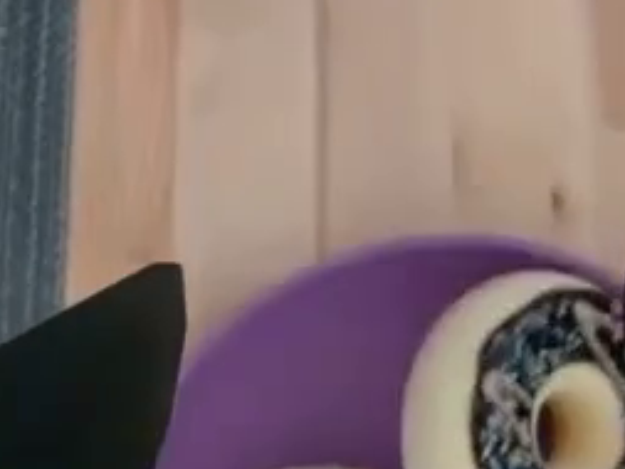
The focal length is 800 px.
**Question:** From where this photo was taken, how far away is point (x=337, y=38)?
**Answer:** I'd estimate 0.251 meters.

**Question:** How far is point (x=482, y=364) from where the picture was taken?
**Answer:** 0.193 meters or so.

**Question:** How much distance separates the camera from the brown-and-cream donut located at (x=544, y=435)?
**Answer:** It's roughly 0.199 meters from the lens.

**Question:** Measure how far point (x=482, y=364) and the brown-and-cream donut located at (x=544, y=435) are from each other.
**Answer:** Around 0.025 meters.

